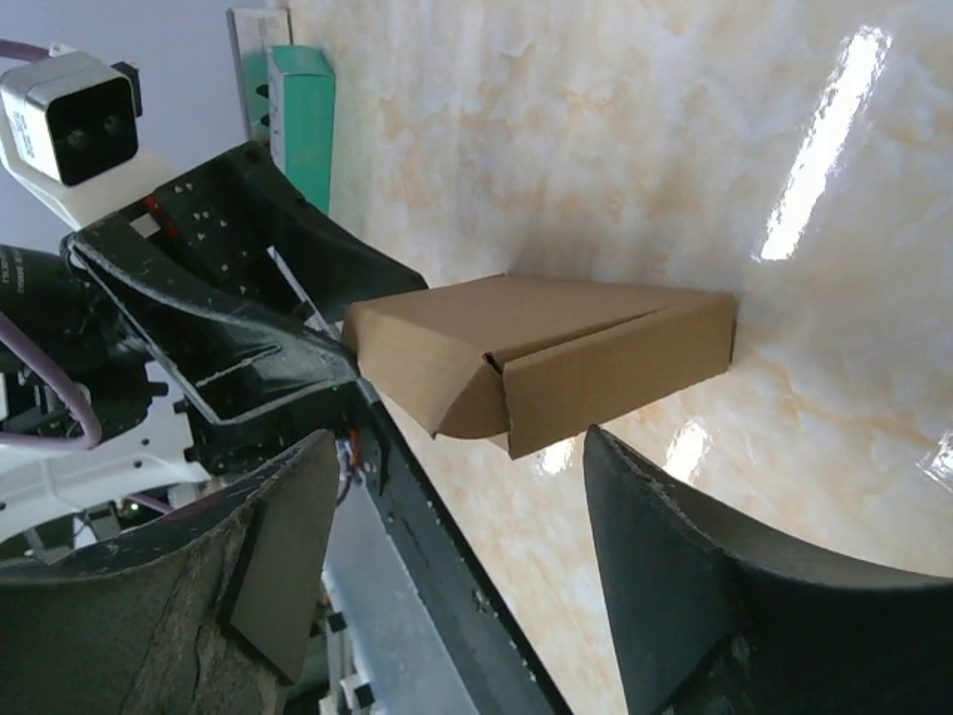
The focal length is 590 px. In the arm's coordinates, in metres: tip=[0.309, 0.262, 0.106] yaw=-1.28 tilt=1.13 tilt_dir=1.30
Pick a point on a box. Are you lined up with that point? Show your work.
Box: pixel (514, 361)
Where the gripper would land if lowered vertically: (509, 428)
Error right in the image ≈ -0.002 m
Error up in the image ≈ 0.017 m
Image right, in the arm's axes = (cos(yaw), sin(yaw)) = (cos(-1.28), sin(-1.28)) = (0.287, -0.958)
Image up, in the arm's axes = (-sin(yaw), cos(yaw)) = (0.958, 0.287)
Move = error right · image right + error up · image up = -0.002 · (0.287, -0.958) + 0.017 · (0.958, 0.287) = (0.016, 0.007) m
Goal = tip + move = (0.309, 0.262) + (0.016, 0.007) = (0.325, 0.269) m
Length of the move = √(0.016² + 0.007²) = 0.017 m
Lined up (within 0.02 m)? 0.017 < 0.02, so yes
